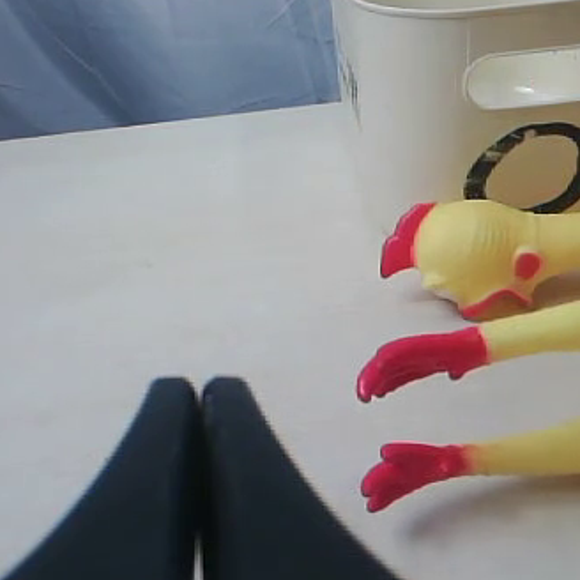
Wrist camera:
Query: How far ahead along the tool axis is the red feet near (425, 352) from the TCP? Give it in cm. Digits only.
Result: 16
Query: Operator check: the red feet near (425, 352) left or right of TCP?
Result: right
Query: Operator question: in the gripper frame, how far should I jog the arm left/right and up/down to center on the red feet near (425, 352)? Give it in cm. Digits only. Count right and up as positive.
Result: 8, -8
